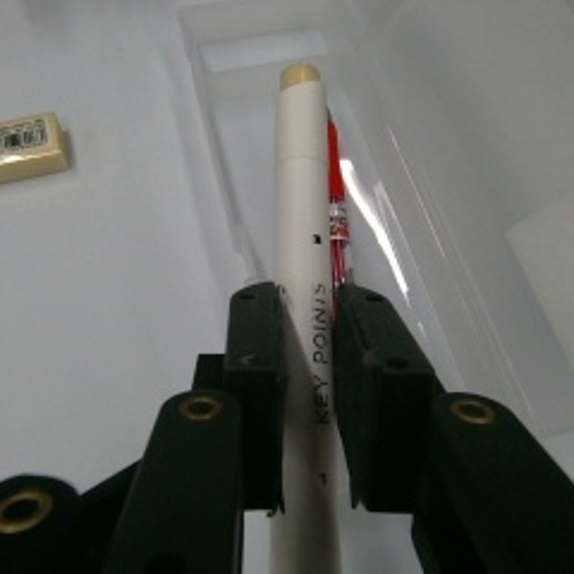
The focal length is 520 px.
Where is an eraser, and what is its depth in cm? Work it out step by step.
Position in the image: (22, 151)
Edges: (15, 121), (26, 177)
Span in pixels = √((26 − 15)² + (177 − 121)²) = 57 px
Physical span ≈ 2.4 cm
Distance from the camera = focal length × physical span ÷ span in pixels = 520 × 2.4 ÷ 57 = 21.9 cm
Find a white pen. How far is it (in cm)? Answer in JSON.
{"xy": [304, 529], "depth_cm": 8.1}
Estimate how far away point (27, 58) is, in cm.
24.7
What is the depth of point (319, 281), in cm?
9.2
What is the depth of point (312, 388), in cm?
8.8
